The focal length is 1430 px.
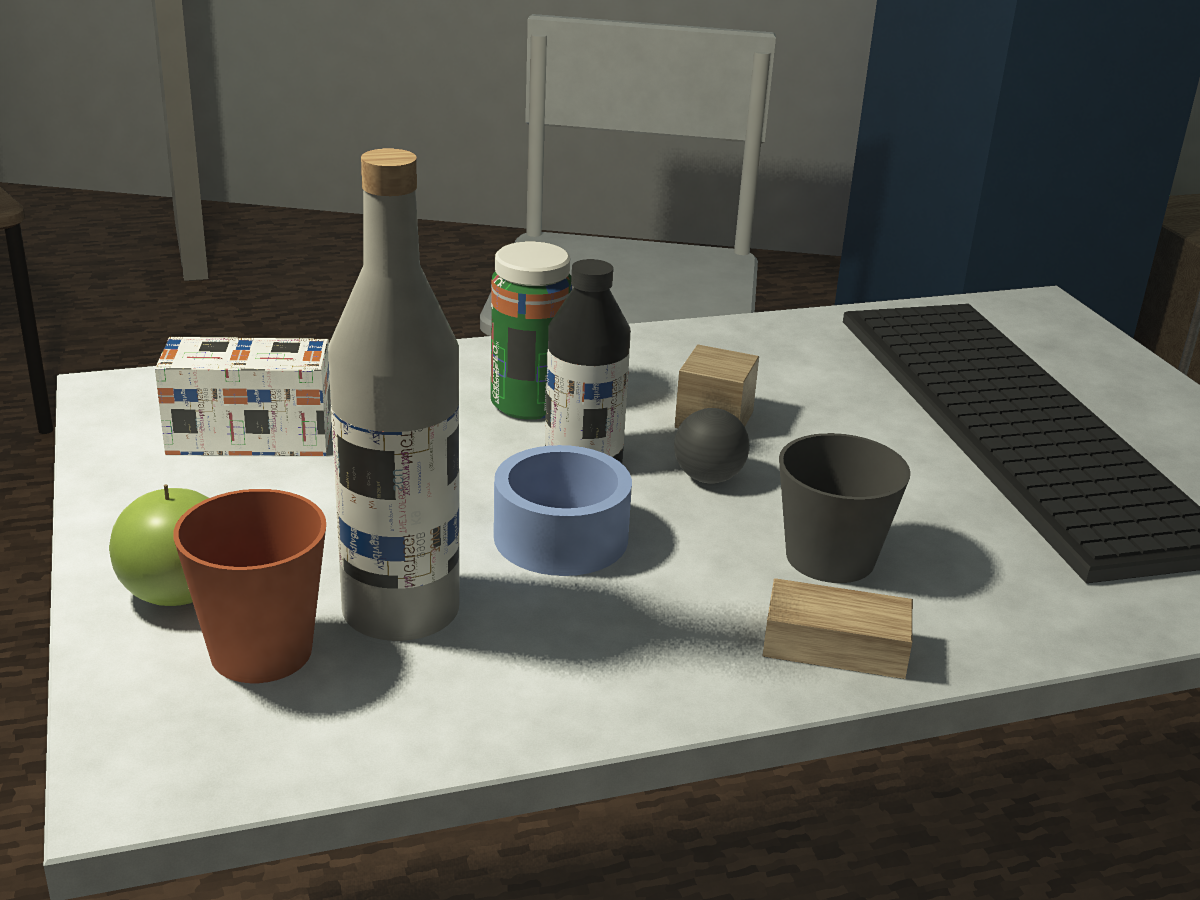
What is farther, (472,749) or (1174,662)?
(1174,662)

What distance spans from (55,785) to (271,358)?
1.277 feet

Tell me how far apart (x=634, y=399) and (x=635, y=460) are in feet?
0.34

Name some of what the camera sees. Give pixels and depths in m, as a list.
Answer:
- keyboard (1037,443): 1.130 m

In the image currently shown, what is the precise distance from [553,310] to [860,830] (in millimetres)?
1144

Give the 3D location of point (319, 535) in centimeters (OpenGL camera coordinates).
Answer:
(-16.3, -5.0, -83.5)

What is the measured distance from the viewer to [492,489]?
1.06 meters

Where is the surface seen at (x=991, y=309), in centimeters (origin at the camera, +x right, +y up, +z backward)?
(38.3, 13.7, -140.0)

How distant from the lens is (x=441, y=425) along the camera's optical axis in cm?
84.0

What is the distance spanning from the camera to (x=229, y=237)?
375.1cm

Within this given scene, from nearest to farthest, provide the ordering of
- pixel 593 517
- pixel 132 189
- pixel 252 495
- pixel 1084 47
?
1. pixel 252 495
2. pixel 593 517
3. pixel 1084 47
4. pixel 132 189

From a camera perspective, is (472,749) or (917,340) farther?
(917,340)

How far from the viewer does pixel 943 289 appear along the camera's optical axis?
119.93 inches

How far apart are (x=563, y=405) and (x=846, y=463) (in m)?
0.21

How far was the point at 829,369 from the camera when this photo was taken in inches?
49.87

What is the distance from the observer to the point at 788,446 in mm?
986

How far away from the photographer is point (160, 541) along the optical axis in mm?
878

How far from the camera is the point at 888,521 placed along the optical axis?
3.146ft
